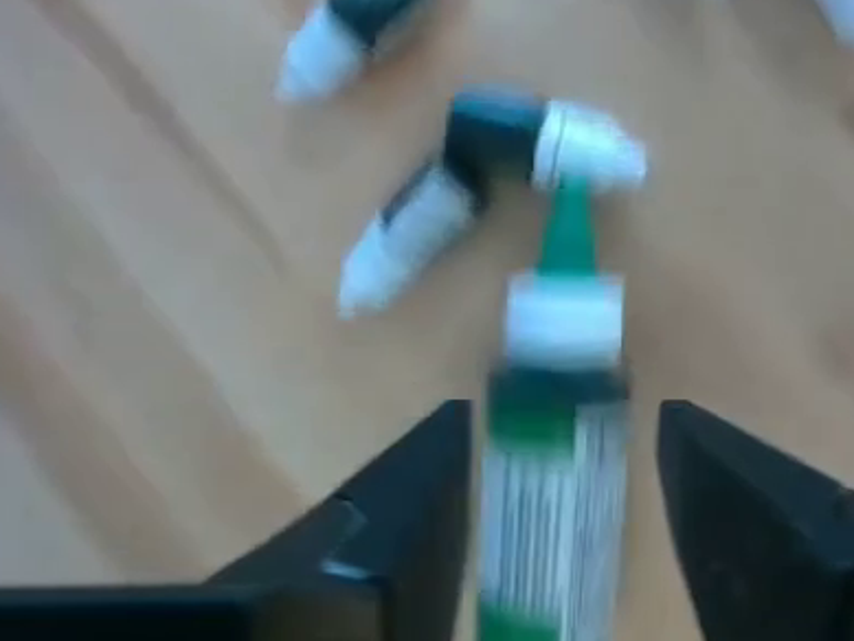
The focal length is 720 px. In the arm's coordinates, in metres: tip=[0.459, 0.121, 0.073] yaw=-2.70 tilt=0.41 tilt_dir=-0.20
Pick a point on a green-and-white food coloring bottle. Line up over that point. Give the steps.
Green-and-white food coloring bottle: pixel (549, 519)
Going straight down, the gripper lands at: (657, 360)
Error right in the picture: about -0.018 m
Error up in the picture: about -0.031 m
Picture right, in the arm's axes = (cos(yaw), sin(yaw)) = (cos(-2.70), sin(-2.70)) = (-0.904, -0.427)
Picture up, in the arm's axes = (-sin(yaw), cos(yaw)) = (0.427, -0.904)
Move = error right * picture right + error up * picture up = -0.018 * (-0.904, -0.427) + (-0.031) * (0.427, -0.904) = (0.003, 0.036) m
Goal = tip + move = (0.459, 0.121) + (0.003, 0.036) = (0.462, 0.157) m
Distance to move = sqrt(0.003^2 + 0.036^2) = 0.036 m
Lined up before the move (within 0.02 m)? 0.036 >= 0.02, so no
